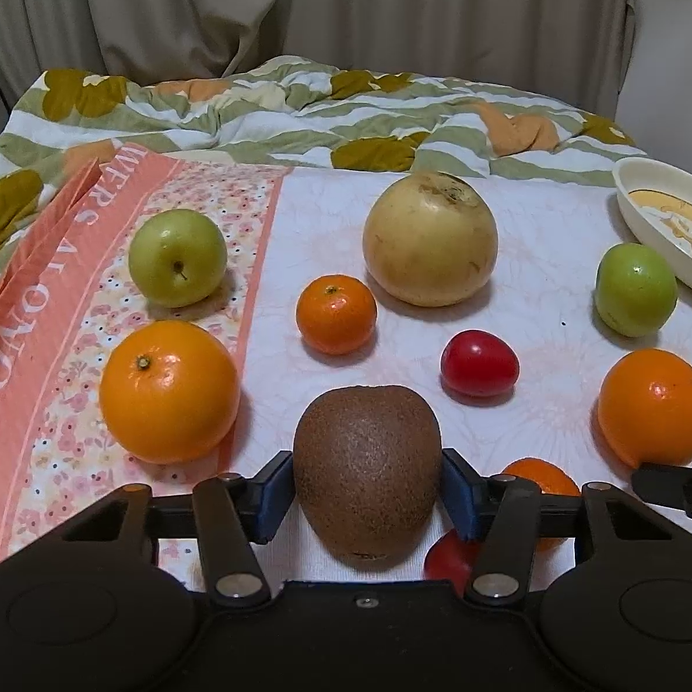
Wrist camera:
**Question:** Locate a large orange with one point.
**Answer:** 169,391

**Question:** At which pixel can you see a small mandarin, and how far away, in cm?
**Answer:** 336,313, 18.9 cm

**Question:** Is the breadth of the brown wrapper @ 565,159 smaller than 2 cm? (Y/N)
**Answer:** no brown wrapper visible

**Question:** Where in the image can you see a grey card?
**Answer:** not in view

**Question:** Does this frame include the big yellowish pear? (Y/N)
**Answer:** Y

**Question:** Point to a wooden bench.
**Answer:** no wooden bench visible

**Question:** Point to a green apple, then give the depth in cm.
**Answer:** 176,257, 19.5 cm

